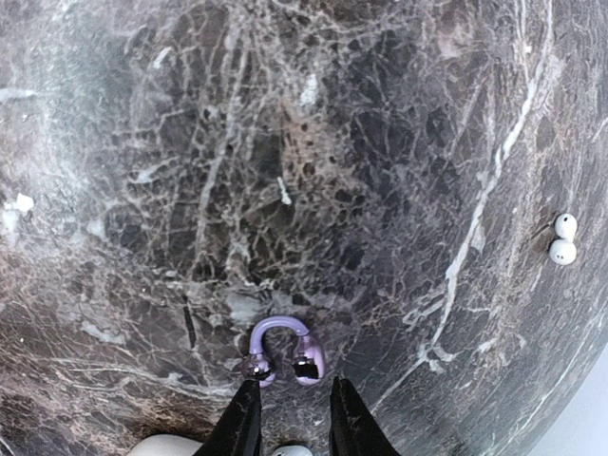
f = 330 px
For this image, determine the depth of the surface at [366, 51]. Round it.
About 8 centimeters
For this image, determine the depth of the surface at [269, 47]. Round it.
About 8 centimeters
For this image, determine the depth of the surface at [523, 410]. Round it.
About 23 centimeters
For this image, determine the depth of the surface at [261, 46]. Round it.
About 8 centimeters
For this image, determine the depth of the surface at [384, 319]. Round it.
About 12 centimeters
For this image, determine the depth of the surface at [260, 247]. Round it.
About 10 centimeters
